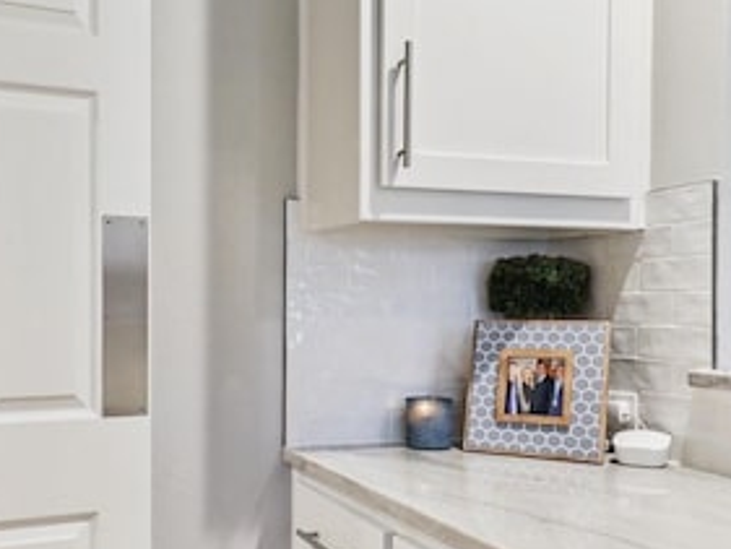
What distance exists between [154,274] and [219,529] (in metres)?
0.55

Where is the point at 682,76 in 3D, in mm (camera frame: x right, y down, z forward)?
(591, -370, 1813)

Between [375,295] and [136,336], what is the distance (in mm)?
529

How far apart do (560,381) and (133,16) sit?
1.09 m

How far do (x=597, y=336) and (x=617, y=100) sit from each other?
1.50 ft

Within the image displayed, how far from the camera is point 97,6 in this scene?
5.66ft

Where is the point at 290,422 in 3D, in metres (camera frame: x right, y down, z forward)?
(-0.16, 0.31, 1.91)

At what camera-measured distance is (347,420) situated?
1.94 m

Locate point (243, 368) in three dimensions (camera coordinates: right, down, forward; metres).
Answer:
(-0.26, 0.20, 1.89)

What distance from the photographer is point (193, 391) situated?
6.09 ft

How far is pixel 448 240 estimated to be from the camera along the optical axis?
2035 millimetres

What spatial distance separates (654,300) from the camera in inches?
73.1

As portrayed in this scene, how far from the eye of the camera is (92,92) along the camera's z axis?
1715mm

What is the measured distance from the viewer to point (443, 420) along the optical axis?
1881mm

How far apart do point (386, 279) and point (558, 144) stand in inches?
18.1

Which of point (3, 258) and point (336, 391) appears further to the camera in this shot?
point (336, 391)

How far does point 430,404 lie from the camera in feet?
6.18

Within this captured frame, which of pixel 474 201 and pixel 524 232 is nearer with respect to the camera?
pixel 474 201

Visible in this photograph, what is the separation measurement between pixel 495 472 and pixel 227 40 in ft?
3.33

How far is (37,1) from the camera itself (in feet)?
5.47
